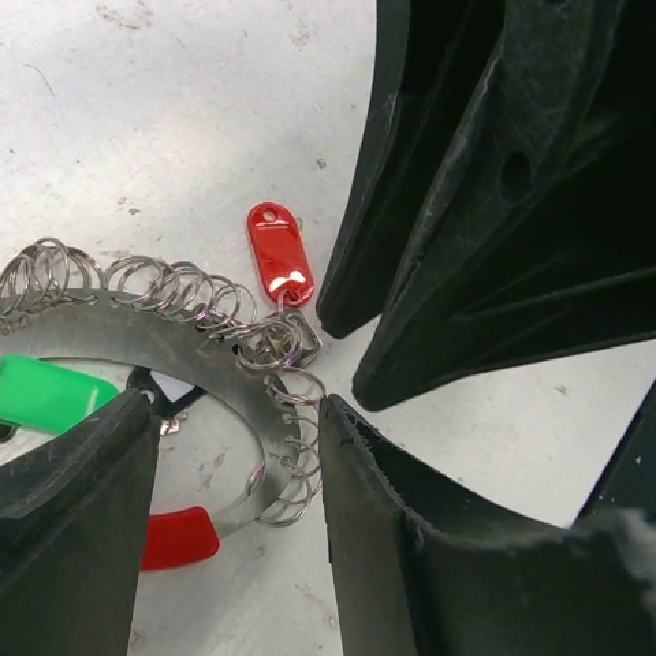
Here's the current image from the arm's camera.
- If a robot mixed up left and right and fetched what it thought was the left one of the red oval plastic tag at <275, 235> and the green key at <37, 395> in this image, which would it bring, the green key at <37, 395> or the red oval plastic tag at <275, 235>?
- The red oval plastic tag
- Which edge should a side-to-side scan start from, left or right, if the red oval plastic tag at <275, 235> is meant to come ahead of the green key at <37, 395>?
- Right
